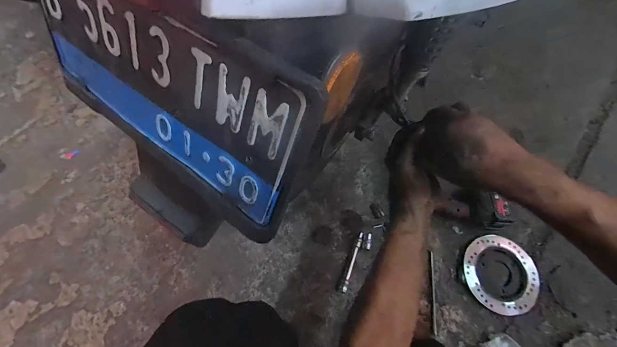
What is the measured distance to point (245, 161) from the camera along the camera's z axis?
20.0 cm

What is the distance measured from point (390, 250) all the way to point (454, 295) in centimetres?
36.2

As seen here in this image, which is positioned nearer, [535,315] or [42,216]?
[535,315]

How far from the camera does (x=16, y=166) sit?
0.747 meters

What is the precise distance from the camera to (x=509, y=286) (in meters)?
0.625

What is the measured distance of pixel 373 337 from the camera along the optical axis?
0.357m

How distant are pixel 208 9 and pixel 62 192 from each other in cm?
83.9

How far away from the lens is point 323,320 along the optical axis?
600 millimetres

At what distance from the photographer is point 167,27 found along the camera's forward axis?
0.181m

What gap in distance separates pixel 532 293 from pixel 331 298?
44.0 centimetres

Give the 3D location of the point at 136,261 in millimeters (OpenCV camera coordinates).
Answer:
(-405, 208, 661)

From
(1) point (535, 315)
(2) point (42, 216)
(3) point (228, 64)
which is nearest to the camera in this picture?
(3) point (228, 64)

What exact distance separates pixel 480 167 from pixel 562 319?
0.527 m

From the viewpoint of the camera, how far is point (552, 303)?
0.604 m

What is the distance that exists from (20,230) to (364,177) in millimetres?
861

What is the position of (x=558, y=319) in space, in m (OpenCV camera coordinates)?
(0.523, 0.305, 0.587)

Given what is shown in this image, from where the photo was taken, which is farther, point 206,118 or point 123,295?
point 123,295

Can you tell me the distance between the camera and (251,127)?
182 mm

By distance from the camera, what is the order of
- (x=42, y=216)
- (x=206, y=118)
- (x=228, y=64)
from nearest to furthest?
(x=228, y=64)
(x=206, y=118)
(x=42, y=216)

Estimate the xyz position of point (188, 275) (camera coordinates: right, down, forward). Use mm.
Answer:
(-276, 236, 646)

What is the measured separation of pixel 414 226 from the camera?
1.253ft

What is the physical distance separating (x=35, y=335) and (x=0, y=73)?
31.55 inches

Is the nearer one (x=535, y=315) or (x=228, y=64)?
(x=228, y=64)
